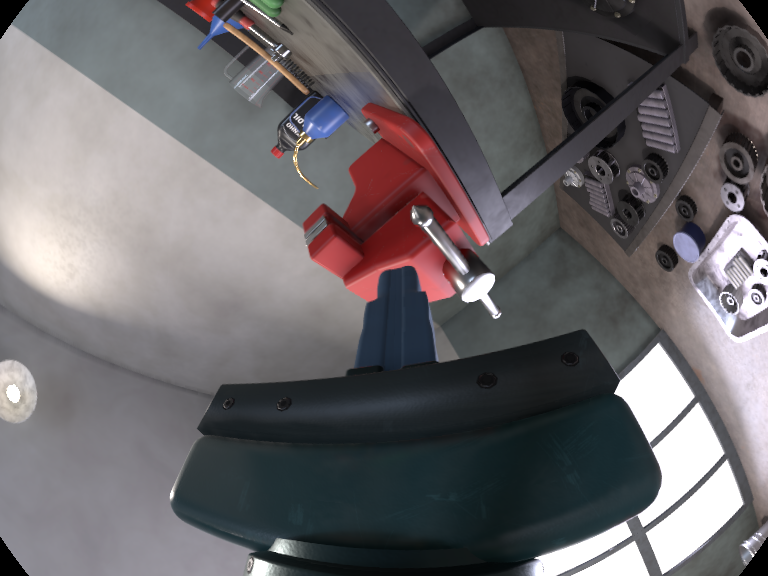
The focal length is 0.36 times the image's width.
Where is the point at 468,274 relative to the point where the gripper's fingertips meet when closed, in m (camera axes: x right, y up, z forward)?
(0.047, 0.006, 0.026)

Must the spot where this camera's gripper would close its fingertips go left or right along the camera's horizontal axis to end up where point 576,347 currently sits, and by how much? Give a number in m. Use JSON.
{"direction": "right", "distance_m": 0.037}

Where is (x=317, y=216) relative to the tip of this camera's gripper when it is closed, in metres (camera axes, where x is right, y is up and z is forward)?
(-0.063, 0.055, 0.062)

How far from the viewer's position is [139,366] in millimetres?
1259

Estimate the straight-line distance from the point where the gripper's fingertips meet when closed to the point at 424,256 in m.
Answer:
0.045

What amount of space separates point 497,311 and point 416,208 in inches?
5.94

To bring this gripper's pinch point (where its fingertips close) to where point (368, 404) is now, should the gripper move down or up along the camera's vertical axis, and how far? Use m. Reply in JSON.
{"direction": "down", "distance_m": 0.029}

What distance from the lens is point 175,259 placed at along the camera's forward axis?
0.963m

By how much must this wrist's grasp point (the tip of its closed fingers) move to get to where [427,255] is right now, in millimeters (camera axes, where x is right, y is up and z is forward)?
(21, 20, 37)

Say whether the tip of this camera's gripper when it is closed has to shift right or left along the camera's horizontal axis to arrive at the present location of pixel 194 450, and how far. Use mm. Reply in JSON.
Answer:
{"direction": "left", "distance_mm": 60}

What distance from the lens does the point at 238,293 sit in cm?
122.5

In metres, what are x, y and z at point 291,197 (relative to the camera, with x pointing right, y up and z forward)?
(-0.366, 0.358, 1.010)

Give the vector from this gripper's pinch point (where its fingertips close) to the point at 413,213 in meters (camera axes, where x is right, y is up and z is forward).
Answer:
(0.005, 0.035, -0.018)

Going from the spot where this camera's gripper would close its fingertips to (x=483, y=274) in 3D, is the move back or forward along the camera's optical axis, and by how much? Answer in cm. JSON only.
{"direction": "forward", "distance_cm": 2.3}

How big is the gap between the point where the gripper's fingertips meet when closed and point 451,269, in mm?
54

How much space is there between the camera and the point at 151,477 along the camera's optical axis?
0.921m

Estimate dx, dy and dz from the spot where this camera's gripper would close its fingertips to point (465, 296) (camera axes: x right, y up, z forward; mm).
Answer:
(47, -8, 33)

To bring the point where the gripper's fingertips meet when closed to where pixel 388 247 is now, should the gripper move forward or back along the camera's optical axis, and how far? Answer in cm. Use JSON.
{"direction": "forward", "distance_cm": 4.7}
